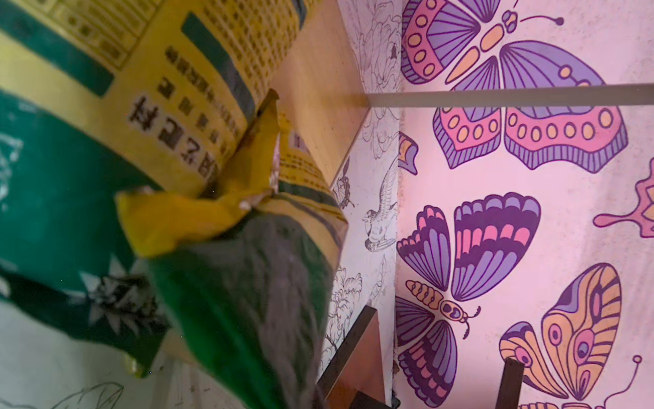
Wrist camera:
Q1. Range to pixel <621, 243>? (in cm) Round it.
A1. Roughly 38 cm from the viewpoint.

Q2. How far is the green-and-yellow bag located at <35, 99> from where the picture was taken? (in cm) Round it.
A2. It's about 6 cm away.

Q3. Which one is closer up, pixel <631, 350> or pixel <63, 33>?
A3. Looks like pixel <63, 33>.

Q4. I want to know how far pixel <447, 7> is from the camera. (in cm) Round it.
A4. About 39 cm from the camera.

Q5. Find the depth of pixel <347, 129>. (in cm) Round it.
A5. It's roughly 24 cm from the lens.

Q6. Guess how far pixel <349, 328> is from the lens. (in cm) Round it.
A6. I'd estimate 38 cm.

